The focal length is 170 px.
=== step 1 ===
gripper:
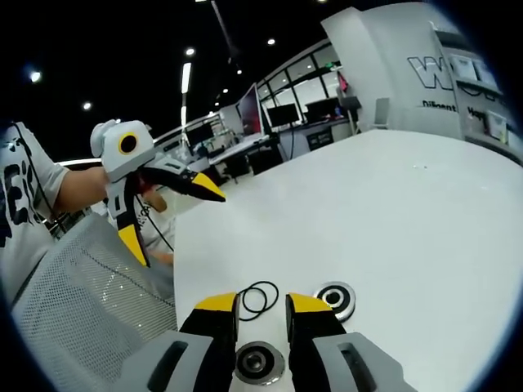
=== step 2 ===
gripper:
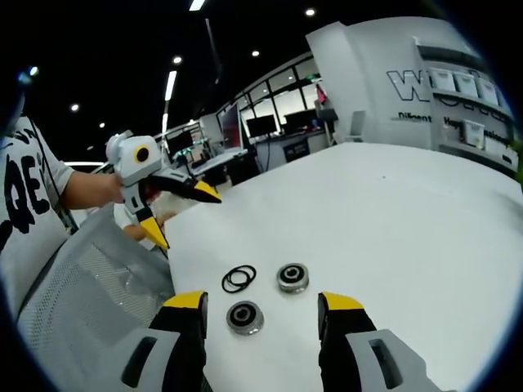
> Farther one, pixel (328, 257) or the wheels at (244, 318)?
Pixel (328, 257).
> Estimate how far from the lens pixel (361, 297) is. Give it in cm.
16.4 centimetres, roughly.
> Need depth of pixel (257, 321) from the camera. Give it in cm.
Close to 16.2 centimetres.
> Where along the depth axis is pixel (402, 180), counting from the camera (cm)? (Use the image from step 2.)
Depth: 37.7 centimetres.
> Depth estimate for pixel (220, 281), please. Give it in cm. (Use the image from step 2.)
Roughly 25.1 centimetres from the viewpoint.
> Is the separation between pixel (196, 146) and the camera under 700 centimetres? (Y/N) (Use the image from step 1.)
Y
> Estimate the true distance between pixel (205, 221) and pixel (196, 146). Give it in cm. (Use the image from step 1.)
Best guess: 321.7 centimetres.
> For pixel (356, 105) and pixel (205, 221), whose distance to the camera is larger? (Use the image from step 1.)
That's pixel (356, 105).
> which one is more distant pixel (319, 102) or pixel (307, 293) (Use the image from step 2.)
The farther one is pixel (319, 102).
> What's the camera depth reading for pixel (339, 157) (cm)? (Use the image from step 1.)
It's about 52.0 centimetres away.
